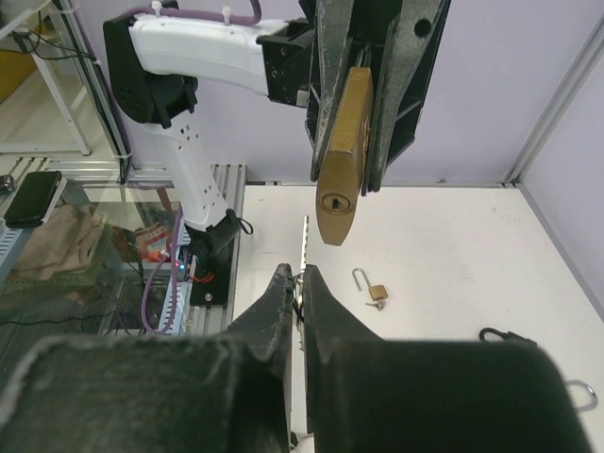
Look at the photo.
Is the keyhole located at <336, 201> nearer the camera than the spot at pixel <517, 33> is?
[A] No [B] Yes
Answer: B
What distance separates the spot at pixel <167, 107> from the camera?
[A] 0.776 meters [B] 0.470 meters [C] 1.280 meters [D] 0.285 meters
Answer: B
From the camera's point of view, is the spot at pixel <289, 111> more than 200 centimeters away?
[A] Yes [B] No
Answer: B
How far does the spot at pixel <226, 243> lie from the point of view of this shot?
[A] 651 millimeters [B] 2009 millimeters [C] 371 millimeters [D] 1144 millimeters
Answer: A
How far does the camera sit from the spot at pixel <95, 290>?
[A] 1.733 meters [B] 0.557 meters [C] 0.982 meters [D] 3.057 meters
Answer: C
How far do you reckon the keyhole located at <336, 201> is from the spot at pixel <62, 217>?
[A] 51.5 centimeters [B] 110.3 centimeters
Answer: B
